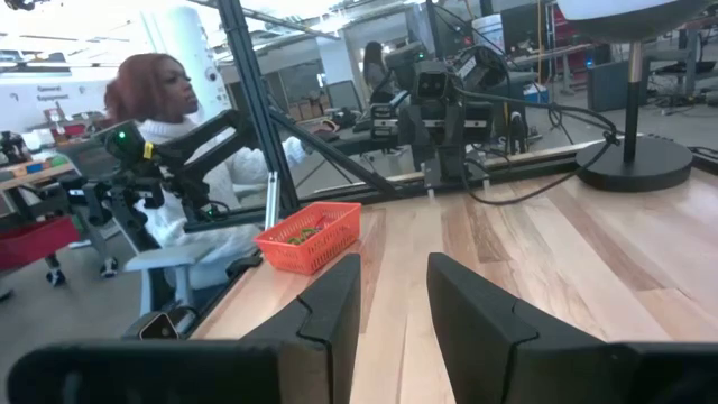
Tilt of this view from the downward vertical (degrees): 72
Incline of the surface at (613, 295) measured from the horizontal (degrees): 0
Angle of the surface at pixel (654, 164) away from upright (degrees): 84
